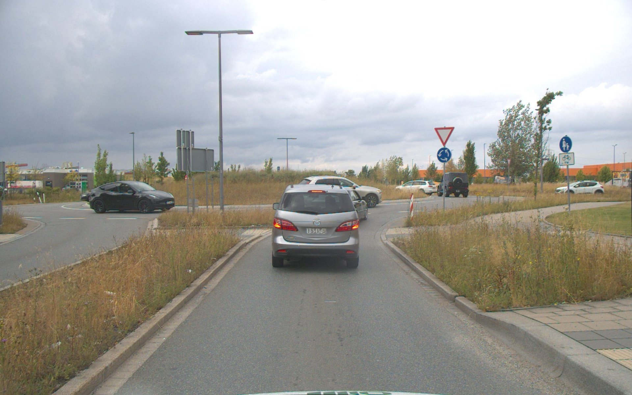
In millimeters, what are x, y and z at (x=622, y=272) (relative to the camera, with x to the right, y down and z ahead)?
(4068, 1006, 7178)

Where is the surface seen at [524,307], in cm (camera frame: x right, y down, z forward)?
(249, 133, 651)

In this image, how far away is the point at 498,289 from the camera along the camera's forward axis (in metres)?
7.43

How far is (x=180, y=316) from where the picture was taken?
21.7 ft

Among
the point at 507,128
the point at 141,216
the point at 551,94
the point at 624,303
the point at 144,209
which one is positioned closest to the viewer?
the point at 624,303

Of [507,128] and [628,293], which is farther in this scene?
[507,128]

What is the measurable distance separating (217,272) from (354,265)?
8.44 ft

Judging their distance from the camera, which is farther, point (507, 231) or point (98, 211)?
point (98, 211)

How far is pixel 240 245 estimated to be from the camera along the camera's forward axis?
13.1 m

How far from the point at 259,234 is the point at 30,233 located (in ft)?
29.9

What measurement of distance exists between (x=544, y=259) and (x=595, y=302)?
753mm

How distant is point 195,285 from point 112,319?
235 centimetres

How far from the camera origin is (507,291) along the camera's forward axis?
736cm

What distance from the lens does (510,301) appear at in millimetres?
7049

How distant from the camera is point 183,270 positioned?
8222 millimetres

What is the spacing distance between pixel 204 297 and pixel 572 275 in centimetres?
507

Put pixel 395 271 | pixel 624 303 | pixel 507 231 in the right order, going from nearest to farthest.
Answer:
pixel 624 303, pixel 507 231, pixel 395 271

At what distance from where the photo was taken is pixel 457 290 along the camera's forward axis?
309 inches

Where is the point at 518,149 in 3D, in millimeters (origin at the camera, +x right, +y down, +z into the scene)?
(24422, -5218, 65768)

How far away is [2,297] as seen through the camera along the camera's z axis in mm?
7300

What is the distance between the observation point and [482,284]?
732 centimetres

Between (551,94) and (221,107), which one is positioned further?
(551,94)

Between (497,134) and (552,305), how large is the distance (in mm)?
66072
